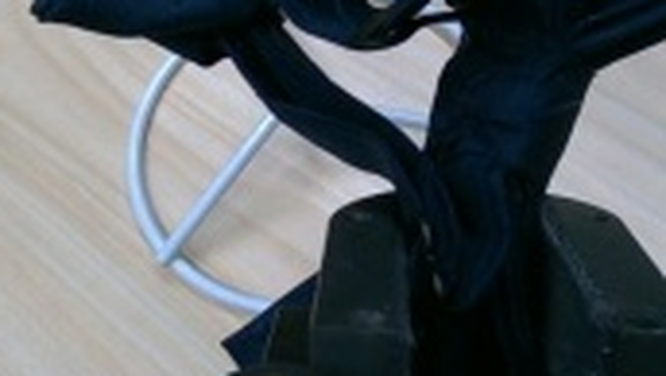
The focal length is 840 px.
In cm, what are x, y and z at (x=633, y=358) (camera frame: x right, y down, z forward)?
(2.6, 1.5, 7.1)

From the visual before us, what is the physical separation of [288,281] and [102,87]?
0.113 meters

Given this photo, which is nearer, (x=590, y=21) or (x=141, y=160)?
(x=590, y=21)

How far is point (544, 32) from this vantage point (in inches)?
3.59

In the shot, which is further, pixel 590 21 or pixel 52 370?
pixel 52 370

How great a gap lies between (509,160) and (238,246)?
8.15 inches

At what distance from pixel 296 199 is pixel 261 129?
0.097ft

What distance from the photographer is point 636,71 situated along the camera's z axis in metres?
0.297

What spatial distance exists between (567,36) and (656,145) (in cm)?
21.0

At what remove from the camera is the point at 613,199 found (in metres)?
0.277

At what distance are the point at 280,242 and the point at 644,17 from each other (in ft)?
0.691

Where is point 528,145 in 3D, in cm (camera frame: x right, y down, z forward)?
(2.2, -0.5, 9.3)

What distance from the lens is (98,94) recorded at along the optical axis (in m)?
0.332

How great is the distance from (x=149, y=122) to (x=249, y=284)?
0.079 meters

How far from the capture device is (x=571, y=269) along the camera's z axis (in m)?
0.081

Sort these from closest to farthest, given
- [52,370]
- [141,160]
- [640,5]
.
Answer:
1. [640,5]
2. [52,370]
3. [141,160]

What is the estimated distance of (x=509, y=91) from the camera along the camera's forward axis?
93mm

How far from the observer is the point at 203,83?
0.325m

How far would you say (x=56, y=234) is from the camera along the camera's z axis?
12.07 inches

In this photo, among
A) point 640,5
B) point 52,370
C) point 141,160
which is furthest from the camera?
point 141,160

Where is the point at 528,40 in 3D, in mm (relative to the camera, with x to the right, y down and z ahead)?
(22, -16, 92)

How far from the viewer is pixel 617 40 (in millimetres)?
91
